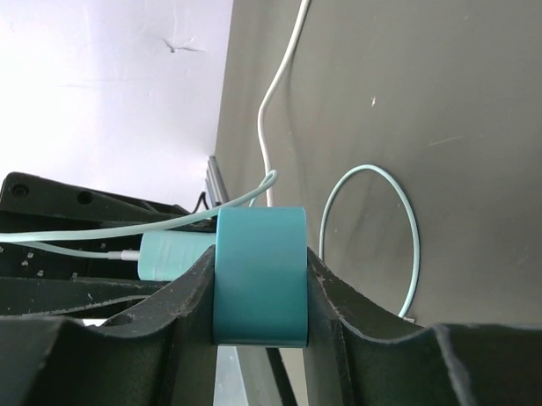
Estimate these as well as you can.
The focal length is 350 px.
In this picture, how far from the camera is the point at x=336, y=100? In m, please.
0.294
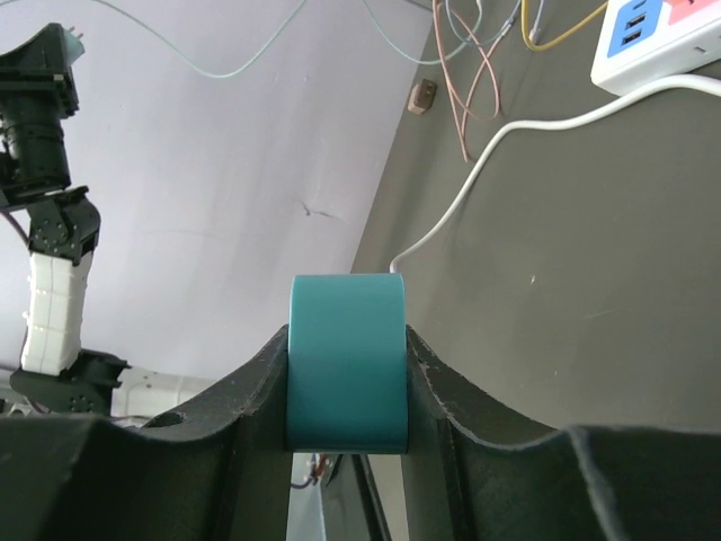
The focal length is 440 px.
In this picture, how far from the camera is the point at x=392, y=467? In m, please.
0.491
